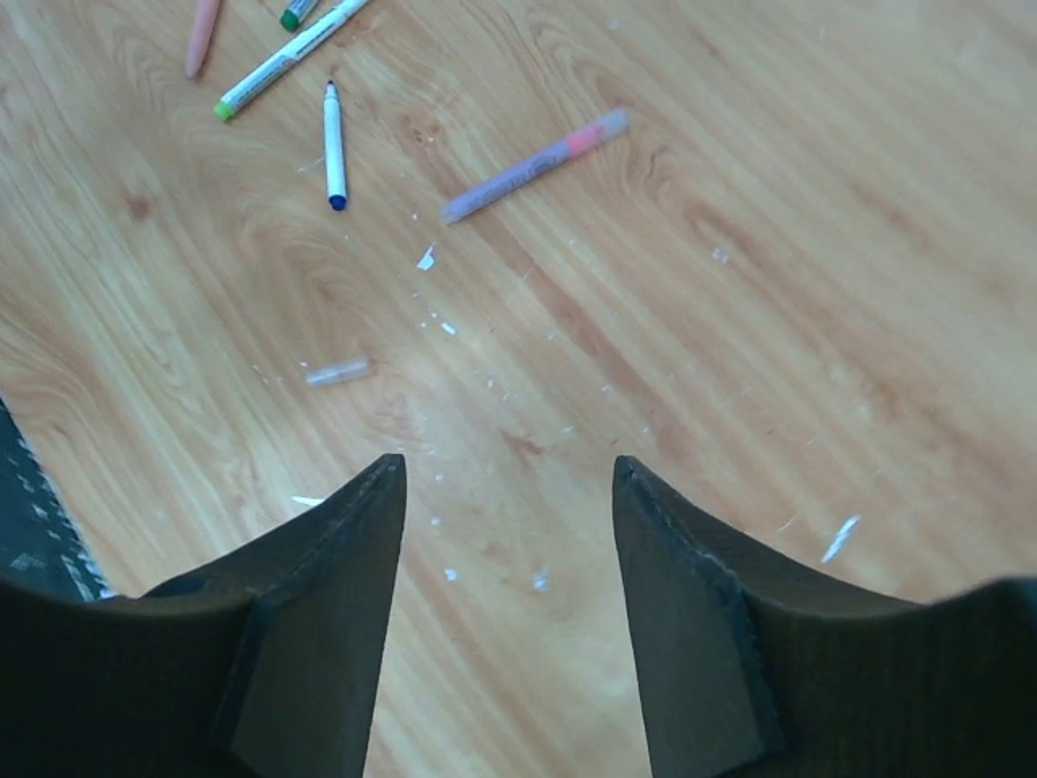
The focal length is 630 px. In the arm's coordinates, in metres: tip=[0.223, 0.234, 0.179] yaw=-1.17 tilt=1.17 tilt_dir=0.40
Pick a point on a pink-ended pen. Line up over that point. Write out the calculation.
Pink-ended pen: pixel (613, 122)
Spot straight below the gripper: (497, 525)
Offset right in the image ≈ 0.064 m
Offset up in the image ≈ 0.225 m
Image right, in the arm's axes = (cos(yaw), sin(yaw)) = (cos(-1.17), sin(-1.17)) = (0.390, -0.921)
Image up, in the arm's axes = (-sin(yaw), cos(yaw)) = (0.921, 0.390)
Move = offset right · image right + offset up · image up = 0.064 · (0.390, -0.921) + 0.225 · (0.921, 0.390) = (0.232, 0.029) m
New position = tip + move = (0.223, 0.234) + (0.232, 0.029) = (0.455, 0.263) m
Length of the move = √(0.232² + 0.029²) = 0.234 m
Lined up to begin with (within 0.02 m)? 0.234 ≥ 0.02, so no
